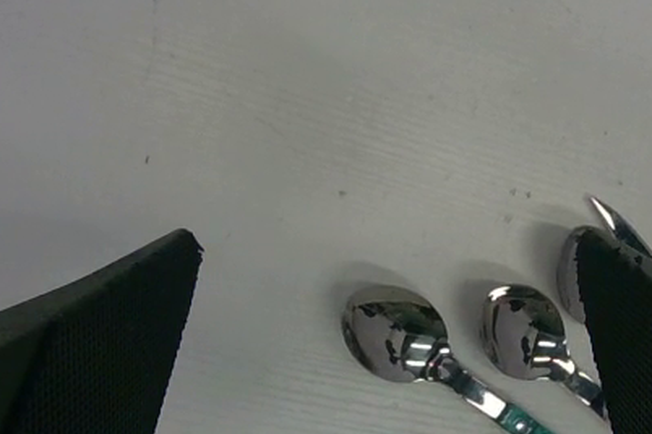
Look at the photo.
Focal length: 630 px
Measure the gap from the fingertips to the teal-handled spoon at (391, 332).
~0.138 metres

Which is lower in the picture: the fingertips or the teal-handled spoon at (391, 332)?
the teal-handled spoon at (391, 332)

